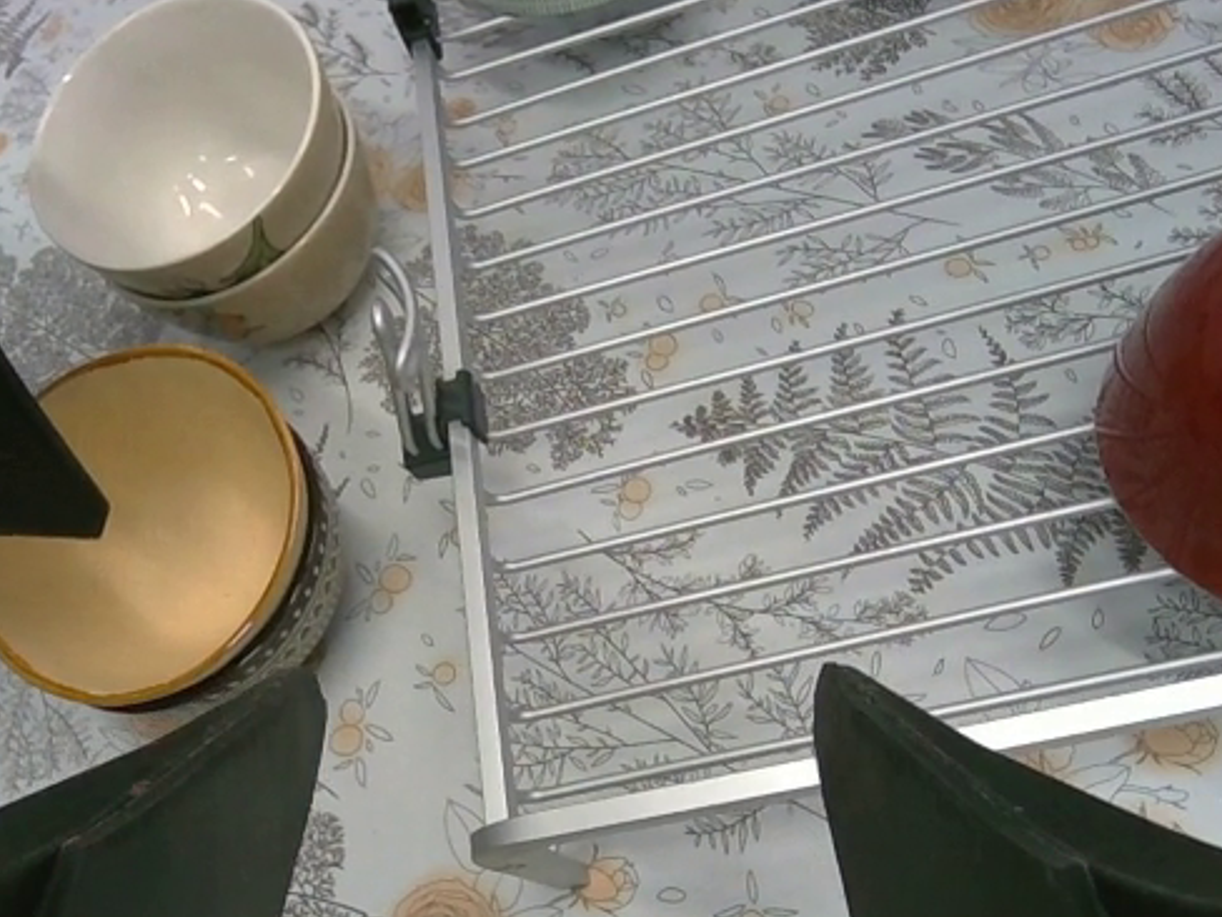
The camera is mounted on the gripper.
Measured from the camera, the rack is 0.370 m away.
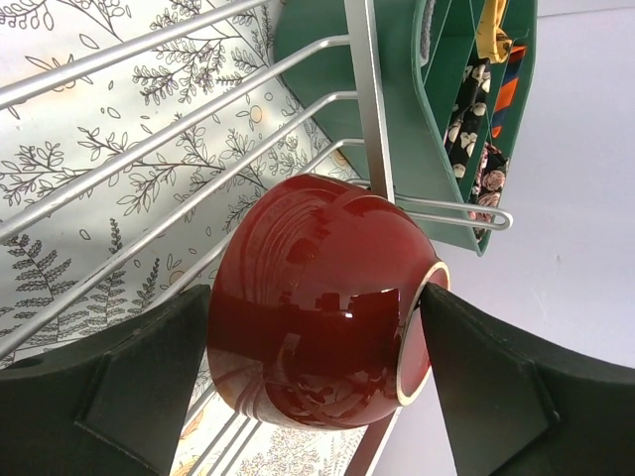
Measured from the camera, the rack at (355, 42) is 0.152 m away.
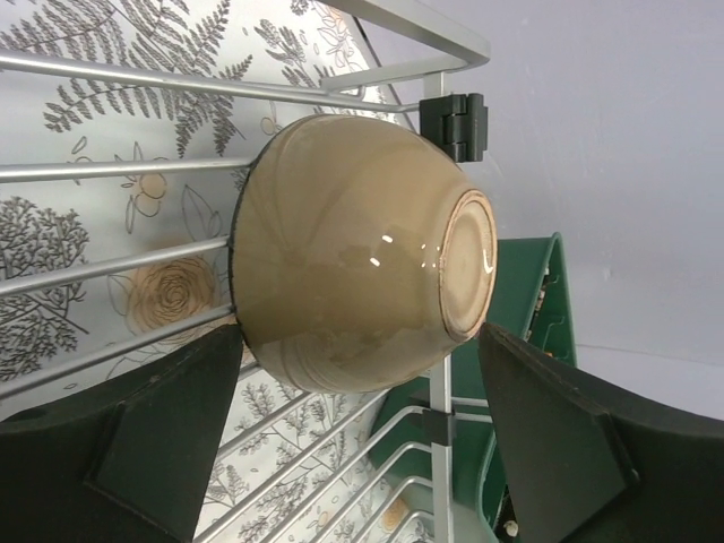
Measured from the camera, the glossy tan bowl is 0.123 m away.
